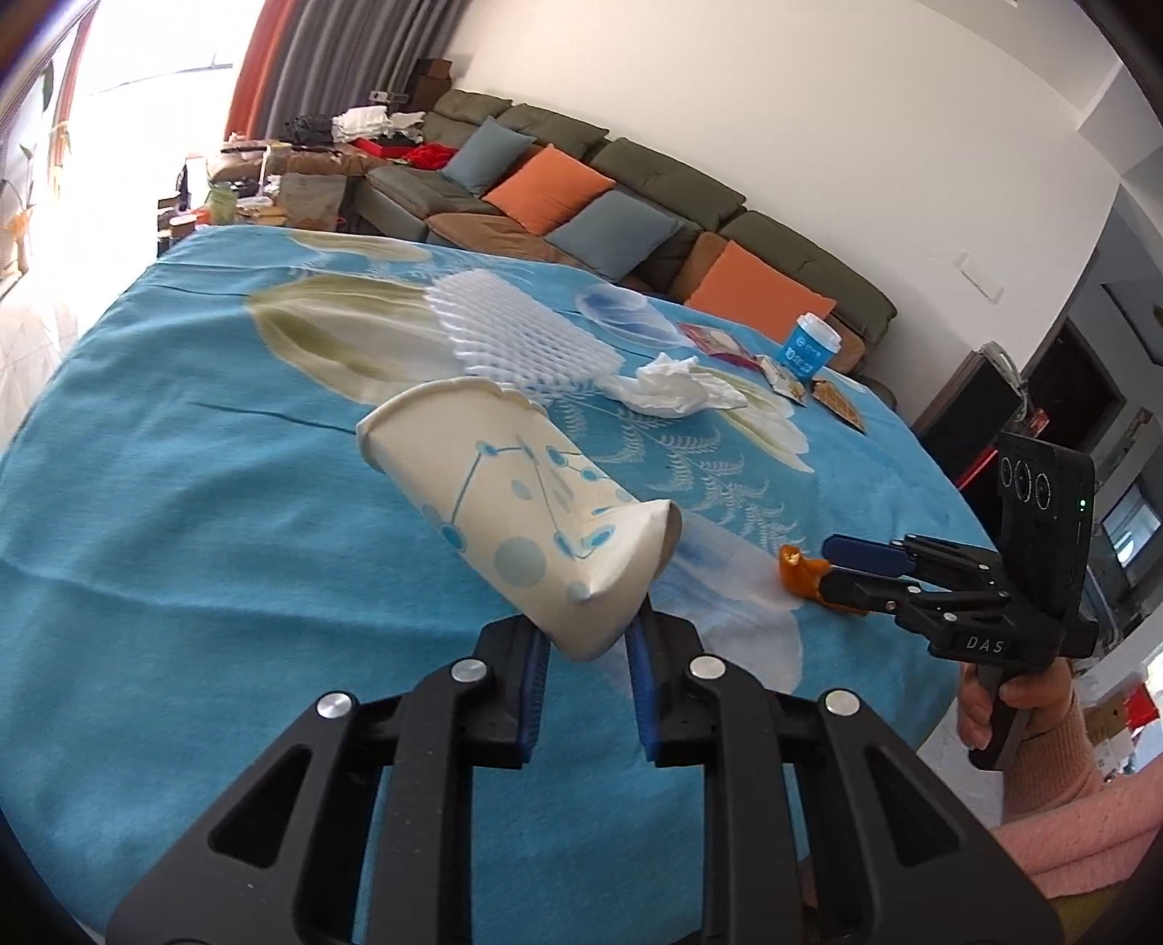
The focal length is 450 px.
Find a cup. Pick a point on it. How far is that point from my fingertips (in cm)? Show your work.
Where the fingertips would meet: pixel (584, 587), depth ≈ 13.1 cm
Cup: pixel (509, 502), depth ≈ 9.6 cm
Forward = object depth − fingertip depth = 9.6 − 13.1 = -3.5 cm
Right of the fingertips ≈ -1.6 cm
Down from the fingertips ≈ -2.8 cm
Distance = √(forward² + right² + down²) = √((-3.5)² + (-1.6)² + (-2.8)²) = 4.8 cm
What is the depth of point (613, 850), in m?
0.099
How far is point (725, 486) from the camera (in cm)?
26.1
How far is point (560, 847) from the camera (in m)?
0.095
